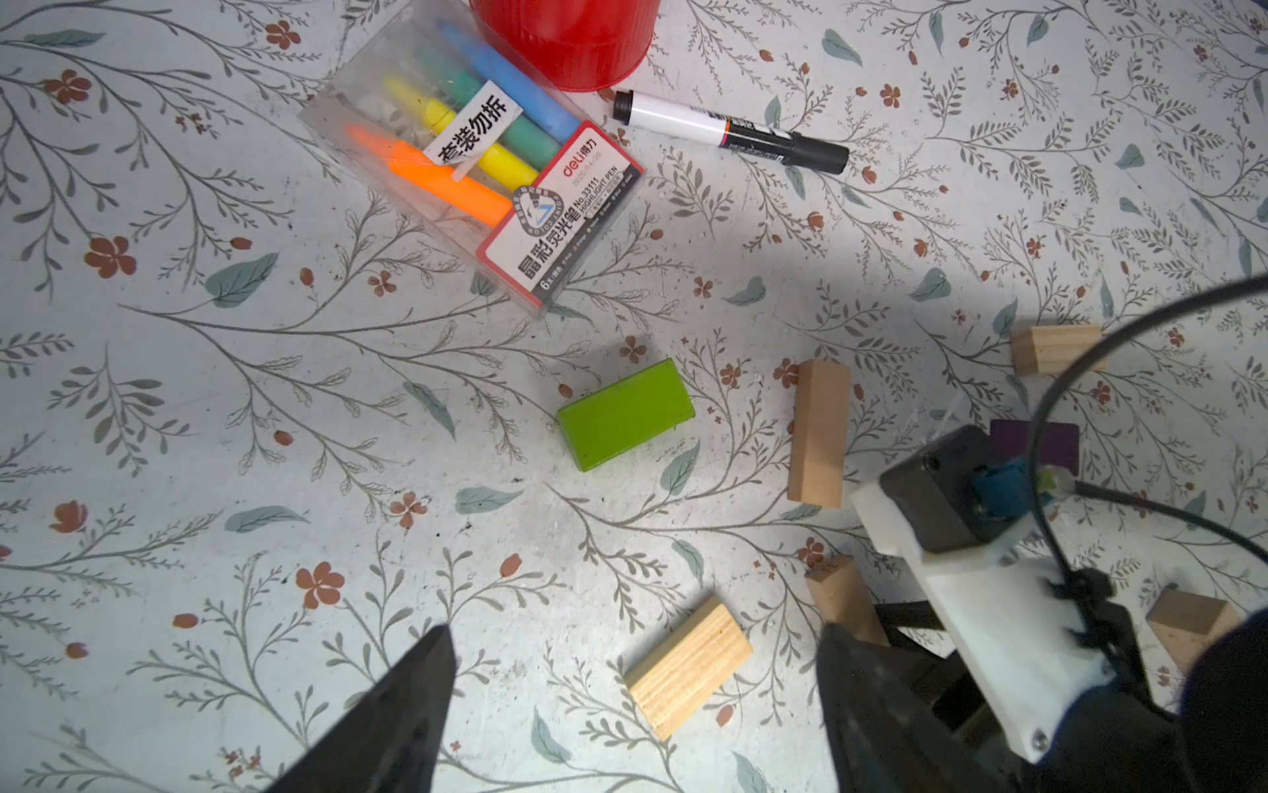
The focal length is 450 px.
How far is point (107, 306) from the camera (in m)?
0.195
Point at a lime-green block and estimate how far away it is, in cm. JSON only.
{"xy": [626, 414], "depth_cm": 21.0}
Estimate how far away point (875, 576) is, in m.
0.260
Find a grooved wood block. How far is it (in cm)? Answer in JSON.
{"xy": [689, 668], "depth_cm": 21.8}
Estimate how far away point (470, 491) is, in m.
0.219
